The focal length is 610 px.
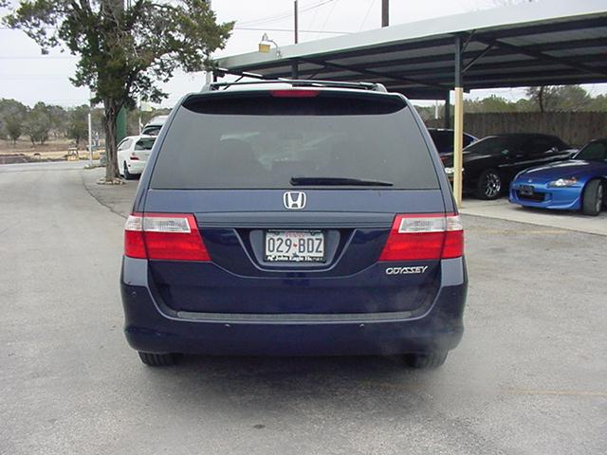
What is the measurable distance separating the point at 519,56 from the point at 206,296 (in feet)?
47.1

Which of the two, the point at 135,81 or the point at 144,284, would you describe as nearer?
the point at 144,284

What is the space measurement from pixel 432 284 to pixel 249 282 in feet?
3.29

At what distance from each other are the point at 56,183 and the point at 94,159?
21.2 metres

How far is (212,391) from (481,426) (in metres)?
1.62

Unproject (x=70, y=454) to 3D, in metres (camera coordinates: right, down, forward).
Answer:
(-1.19, 1.16, 3.12)

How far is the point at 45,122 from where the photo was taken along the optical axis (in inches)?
3140

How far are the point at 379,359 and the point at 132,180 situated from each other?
64.1 ft

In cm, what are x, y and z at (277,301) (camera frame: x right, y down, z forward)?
(-14, 40, 327)

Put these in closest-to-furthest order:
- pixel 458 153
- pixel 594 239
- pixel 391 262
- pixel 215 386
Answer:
pixel 391 262 → pixel 215 386 → pixel 594 239 → pixel 458 153

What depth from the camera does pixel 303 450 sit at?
10.3ft

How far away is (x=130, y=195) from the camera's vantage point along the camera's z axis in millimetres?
16719

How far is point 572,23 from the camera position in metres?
11.4

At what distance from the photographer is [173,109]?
369 centimetres

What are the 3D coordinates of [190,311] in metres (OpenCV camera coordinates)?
(-0.62, 0.46, 3.34)

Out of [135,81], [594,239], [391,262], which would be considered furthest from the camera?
[135,81]

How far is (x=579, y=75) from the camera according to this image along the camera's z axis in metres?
19.5

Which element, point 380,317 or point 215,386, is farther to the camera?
point 215,386

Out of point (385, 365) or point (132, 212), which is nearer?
point (132, 212)

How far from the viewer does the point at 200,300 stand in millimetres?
3314

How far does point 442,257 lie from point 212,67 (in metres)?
17.2

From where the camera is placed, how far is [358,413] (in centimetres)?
356

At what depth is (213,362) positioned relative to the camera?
14.1 ft
